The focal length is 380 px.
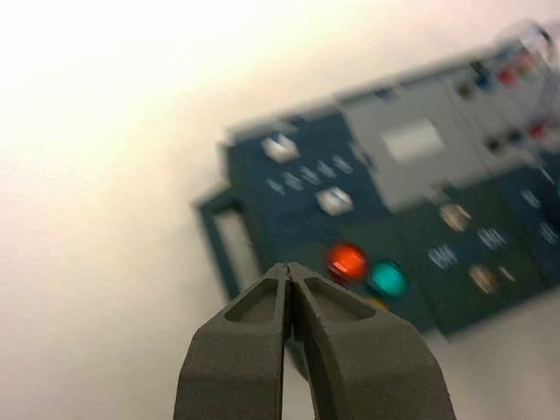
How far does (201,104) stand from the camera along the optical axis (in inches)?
16.07

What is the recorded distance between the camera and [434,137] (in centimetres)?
33.2

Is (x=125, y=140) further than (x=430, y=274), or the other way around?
(x=125, y=140)

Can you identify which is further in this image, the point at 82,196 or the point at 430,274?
the point at 82,196

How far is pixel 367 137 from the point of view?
324mm

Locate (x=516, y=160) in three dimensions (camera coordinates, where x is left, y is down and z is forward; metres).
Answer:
(-0.204, -0.043, 0.334)

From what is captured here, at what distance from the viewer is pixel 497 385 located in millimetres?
371

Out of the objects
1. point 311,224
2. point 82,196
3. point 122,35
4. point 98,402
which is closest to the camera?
point 311,224

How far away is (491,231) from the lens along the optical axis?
1.036 feet

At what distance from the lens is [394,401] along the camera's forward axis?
0.07 meters

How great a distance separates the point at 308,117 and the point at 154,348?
25.1cm

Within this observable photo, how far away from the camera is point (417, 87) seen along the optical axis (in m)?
0.34

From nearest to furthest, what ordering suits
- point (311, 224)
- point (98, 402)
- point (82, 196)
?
point (311, 224) → point (98, 402) → point (82, 196)

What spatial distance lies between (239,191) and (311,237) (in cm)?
6.7

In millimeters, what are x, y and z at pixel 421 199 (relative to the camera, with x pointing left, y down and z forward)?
(-116, -9, 316)

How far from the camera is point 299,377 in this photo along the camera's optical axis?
0.35m

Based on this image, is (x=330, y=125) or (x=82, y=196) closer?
(x=330, y=125)

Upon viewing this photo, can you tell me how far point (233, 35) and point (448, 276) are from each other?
1.118 ft

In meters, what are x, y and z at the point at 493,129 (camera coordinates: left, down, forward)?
(-0.187, -0.070, 0.340)

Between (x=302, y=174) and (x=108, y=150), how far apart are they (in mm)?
212

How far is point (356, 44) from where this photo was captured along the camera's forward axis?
0.45 meters

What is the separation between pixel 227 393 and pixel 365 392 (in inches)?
0.99

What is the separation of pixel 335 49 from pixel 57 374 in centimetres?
44.2
